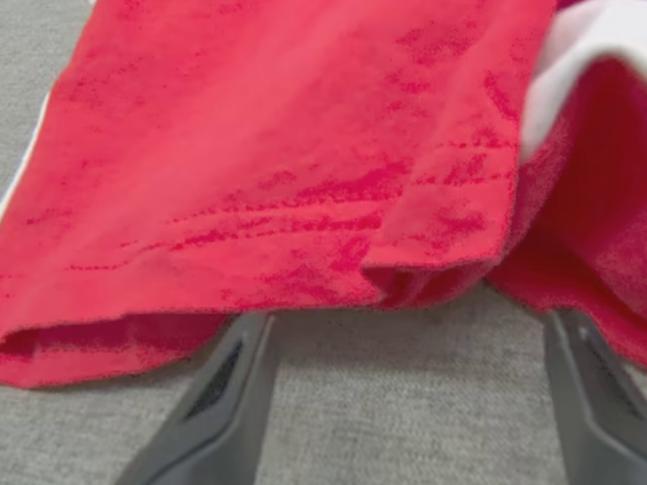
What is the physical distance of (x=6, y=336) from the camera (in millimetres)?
144

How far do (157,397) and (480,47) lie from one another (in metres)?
0.090

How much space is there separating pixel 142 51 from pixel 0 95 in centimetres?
8.9

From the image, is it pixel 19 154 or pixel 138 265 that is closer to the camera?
pixel 138 265

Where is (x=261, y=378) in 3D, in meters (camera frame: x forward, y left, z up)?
(0.094, 0.009, -0.019)

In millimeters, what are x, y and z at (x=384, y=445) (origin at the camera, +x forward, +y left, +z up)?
(116, -11, -36)

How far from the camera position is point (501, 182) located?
0.298 ft

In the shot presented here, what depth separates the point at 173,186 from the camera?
0.132m

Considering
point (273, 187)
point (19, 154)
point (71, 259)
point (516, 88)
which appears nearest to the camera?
point (516, 88)

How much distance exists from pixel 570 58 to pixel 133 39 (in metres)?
0.129

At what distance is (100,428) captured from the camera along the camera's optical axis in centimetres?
13.3

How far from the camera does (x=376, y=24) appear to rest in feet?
0.370

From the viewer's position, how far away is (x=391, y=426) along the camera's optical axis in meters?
0.118

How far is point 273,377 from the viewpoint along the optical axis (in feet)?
0.328

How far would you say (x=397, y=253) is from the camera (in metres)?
0.098

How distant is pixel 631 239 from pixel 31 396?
121 millimetres

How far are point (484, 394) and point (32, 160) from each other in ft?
0.410

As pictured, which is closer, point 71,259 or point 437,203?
point 437,203

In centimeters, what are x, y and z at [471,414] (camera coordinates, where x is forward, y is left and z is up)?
(11.5, -2.6, -3.1)

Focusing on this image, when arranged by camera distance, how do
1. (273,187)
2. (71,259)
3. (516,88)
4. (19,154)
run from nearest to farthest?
(516,88) < (273,187) < (71,259) < (19,154)

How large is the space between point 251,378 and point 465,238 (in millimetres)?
36

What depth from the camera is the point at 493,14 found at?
0.102 metres
